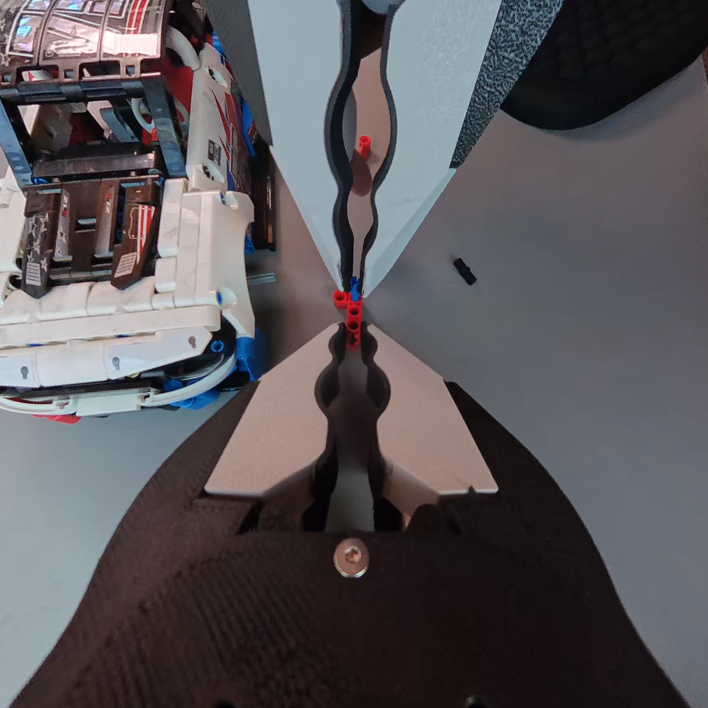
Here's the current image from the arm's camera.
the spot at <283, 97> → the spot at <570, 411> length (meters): 0.17
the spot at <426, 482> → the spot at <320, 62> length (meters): 0.11
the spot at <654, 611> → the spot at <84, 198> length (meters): 0.29
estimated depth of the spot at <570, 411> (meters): 0.14
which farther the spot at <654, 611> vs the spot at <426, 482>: spot at <654, 611>
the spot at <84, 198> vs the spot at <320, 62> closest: spot at <320, 62>
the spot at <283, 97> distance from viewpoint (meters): 0.09
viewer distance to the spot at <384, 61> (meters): 0.08
